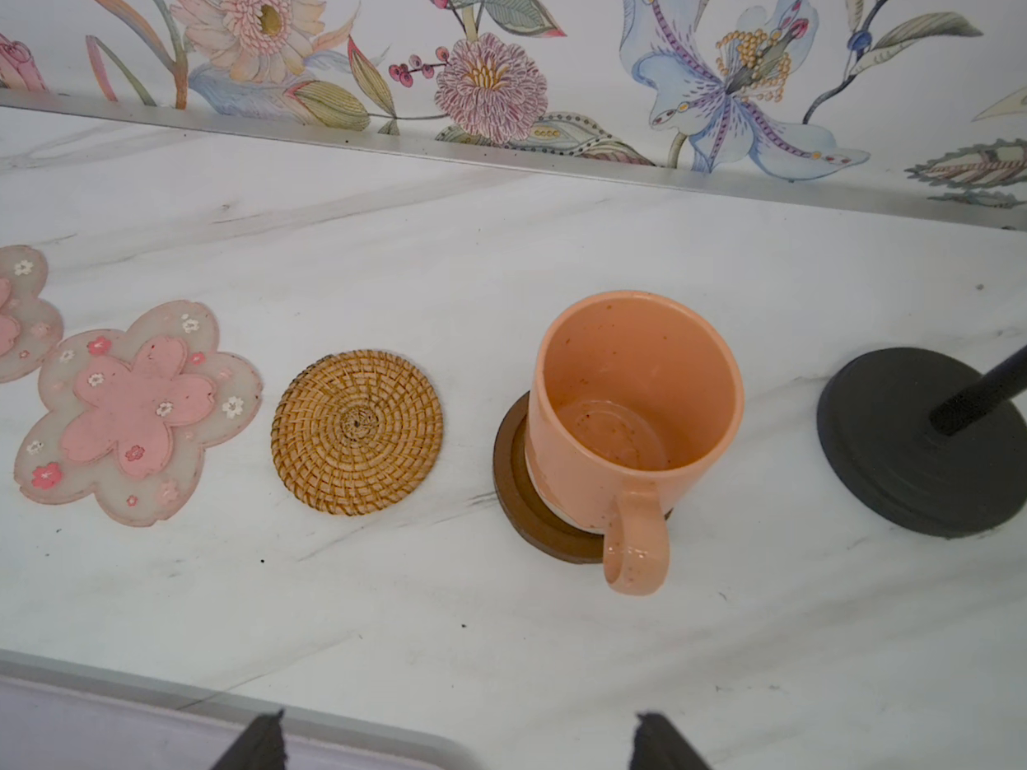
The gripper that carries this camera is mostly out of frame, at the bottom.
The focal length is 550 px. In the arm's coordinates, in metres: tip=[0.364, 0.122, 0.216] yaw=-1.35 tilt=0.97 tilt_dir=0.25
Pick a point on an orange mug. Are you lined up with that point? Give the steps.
Orange mug: pixel (627, 396)
Where the gripper would land if lowered straight down: (472, 763)
Offset right in the image ≈ 0.089 m
Offset up in the image ≈ 0.174 m
Image right, in the arm's axes = (cos(yaw), sin(yaw)) = (cos(-1.35), sin(-1.35)) = (0.219, -0.976)
Image up, in the arm's axes = (-sin(yaw), cos(yaw)) = (0.976, 0.219)
Move = offset right × image right + offset up × image up = 0.089 × (0.219, -0.976) + 0.174 × (0.976, 0.219) = (0.189, -0.049) m
Target = tip + move = (0.364, 0.122) + (0.189, -0.049) = (0.553, 0.073) m
Length of the move = √(0.189² + (-0.049)²) = 0.195 m
Lined up (within 0.02 m)? 0.195 ≥ 0.02, so no
